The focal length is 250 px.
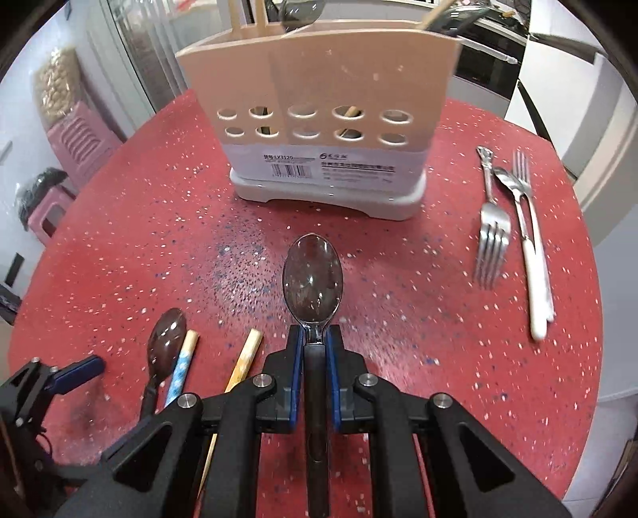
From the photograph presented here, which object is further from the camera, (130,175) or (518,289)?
(130,175)

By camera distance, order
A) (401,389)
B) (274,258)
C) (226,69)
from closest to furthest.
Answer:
(226,69), (401,389), (274,258)

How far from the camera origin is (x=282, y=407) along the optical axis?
70 millimetres

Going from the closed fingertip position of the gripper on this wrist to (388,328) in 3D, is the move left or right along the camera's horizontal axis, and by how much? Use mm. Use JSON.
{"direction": "right", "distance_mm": 44}

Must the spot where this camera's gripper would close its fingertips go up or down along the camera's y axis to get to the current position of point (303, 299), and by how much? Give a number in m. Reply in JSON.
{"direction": "up", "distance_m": 0.023}

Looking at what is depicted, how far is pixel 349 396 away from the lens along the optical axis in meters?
0.074

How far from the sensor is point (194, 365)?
0.454ft

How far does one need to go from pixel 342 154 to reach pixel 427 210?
0.086 metres

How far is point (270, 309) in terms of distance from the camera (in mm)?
151

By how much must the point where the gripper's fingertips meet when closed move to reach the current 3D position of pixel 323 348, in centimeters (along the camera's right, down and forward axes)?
(0.5, 0.0, -1.4)

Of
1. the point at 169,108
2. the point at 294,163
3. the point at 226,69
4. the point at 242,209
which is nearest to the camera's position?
the point at 226,69

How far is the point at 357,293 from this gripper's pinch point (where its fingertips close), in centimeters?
4.1

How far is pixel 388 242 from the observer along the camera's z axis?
16.4 centimetres

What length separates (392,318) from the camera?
0.461 feet

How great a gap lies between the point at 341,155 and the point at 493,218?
0.392ft

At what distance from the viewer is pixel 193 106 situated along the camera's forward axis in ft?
1.100

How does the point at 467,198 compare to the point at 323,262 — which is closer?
the point at 323,262

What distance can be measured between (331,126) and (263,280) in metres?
0.104

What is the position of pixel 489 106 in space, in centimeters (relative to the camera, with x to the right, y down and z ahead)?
(118.8, -110.8, 102.3)

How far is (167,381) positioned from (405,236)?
0.195 metres

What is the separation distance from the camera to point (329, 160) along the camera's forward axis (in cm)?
13.9

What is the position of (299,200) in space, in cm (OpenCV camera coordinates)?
(-1.0, -5.7, 18.8)

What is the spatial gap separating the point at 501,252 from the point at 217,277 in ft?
0.674

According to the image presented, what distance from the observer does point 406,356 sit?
129mm

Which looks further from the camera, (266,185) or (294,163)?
(266,185)

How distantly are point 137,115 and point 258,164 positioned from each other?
3.569 feet

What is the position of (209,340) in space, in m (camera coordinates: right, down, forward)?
(-0.067, 0.044, 0.145)
